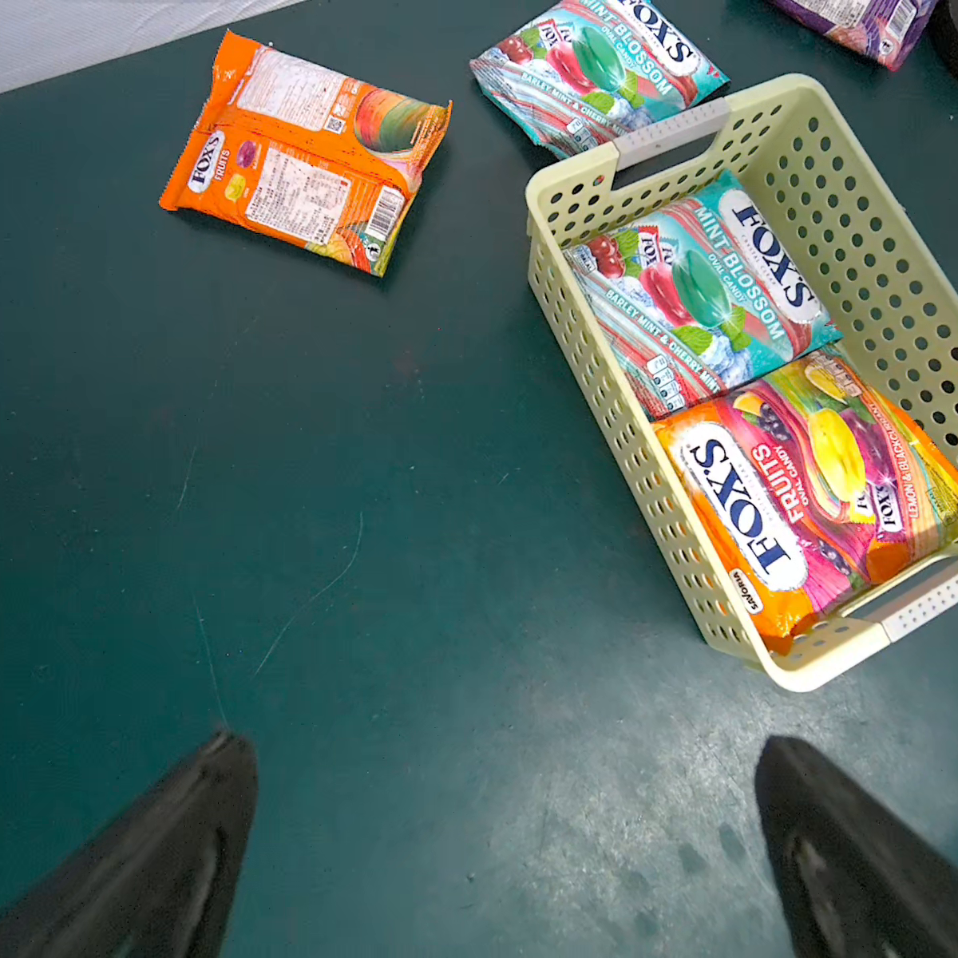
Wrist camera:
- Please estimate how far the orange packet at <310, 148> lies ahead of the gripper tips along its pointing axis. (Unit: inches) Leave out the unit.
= 14.2
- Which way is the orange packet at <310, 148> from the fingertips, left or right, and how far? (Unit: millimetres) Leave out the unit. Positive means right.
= -135
